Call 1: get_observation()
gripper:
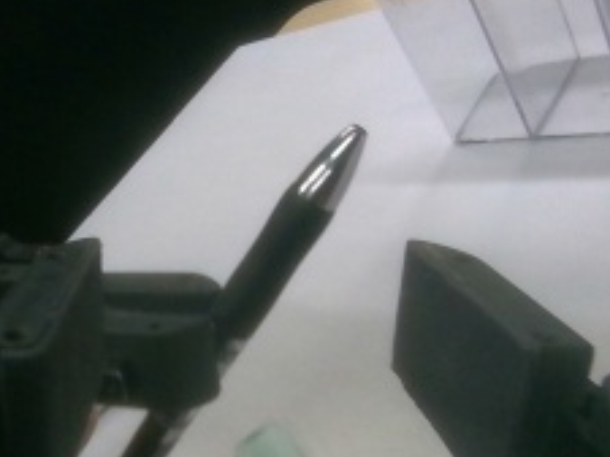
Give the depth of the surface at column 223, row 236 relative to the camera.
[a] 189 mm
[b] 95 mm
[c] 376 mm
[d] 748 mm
c
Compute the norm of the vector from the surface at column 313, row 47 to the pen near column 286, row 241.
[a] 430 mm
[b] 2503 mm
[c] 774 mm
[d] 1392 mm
a
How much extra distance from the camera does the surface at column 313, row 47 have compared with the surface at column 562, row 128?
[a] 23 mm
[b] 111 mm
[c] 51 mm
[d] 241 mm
d
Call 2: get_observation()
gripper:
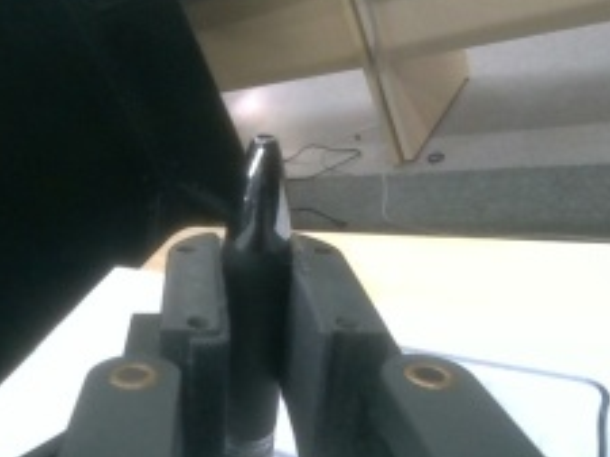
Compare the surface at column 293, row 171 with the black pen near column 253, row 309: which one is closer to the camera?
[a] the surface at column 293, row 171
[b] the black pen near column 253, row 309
b
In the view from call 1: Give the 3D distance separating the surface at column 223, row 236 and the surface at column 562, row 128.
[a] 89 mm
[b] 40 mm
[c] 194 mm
c
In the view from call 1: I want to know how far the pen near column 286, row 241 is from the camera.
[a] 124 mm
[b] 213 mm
a
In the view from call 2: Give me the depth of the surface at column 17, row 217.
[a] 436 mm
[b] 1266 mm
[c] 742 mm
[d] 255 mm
b
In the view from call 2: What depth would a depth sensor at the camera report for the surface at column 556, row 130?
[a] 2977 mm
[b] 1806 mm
b
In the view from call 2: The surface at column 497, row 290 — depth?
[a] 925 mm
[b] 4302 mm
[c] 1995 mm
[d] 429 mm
d
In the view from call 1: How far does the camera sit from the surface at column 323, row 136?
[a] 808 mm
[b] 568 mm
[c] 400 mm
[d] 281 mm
c
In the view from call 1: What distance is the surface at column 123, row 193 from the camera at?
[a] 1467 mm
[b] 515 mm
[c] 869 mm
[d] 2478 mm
b
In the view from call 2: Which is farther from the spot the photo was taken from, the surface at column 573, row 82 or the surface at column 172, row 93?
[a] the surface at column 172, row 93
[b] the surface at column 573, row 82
b
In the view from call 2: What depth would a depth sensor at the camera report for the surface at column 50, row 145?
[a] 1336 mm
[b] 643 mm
a
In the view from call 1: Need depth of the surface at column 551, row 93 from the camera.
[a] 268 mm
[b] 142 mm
a
